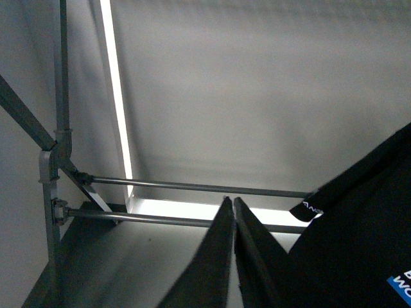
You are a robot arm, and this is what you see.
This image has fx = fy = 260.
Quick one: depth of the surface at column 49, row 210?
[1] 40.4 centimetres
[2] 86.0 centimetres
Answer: [2] 86.0 centimetres
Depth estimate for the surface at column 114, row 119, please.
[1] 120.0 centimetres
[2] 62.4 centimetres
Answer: [1] 120.0 centimetres
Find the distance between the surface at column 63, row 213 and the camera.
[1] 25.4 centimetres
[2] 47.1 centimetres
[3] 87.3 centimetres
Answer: [3] 87.3 centimetres
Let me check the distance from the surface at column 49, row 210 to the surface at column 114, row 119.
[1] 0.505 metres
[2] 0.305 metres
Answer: [1] 0.505 metres
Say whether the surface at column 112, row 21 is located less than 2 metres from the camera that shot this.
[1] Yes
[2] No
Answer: [1] Yes
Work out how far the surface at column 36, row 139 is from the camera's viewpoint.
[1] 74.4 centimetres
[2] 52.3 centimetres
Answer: [1] 74.4 centimetres
